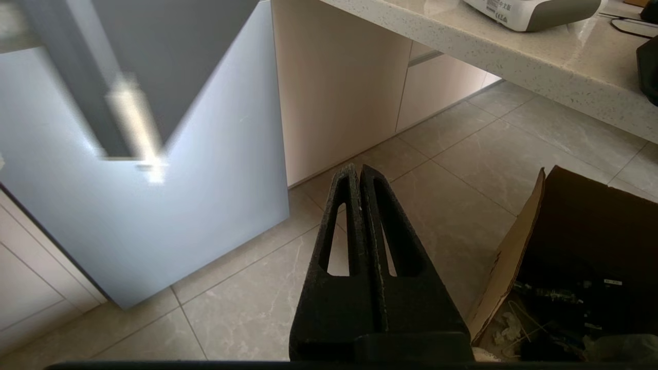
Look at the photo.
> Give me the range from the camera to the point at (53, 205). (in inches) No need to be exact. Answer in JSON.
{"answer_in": 28}
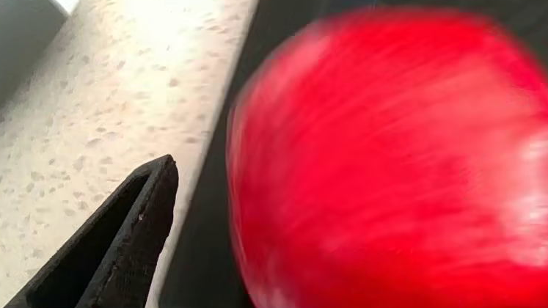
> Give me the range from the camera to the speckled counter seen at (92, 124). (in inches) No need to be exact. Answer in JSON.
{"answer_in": 9}
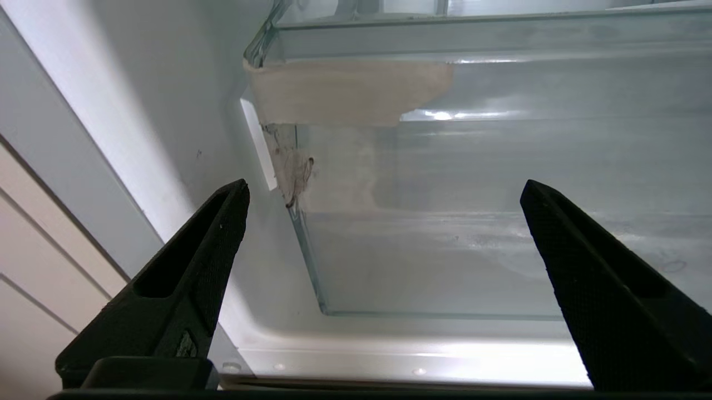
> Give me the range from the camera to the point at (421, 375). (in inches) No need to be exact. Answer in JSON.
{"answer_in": 9}
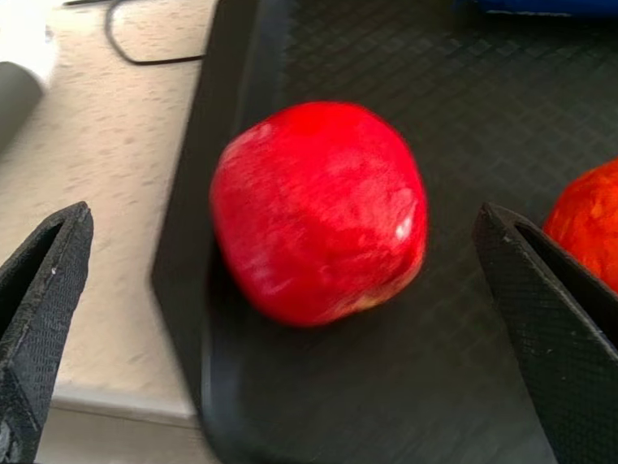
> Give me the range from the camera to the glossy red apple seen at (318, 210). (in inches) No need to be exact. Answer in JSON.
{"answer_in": 7}
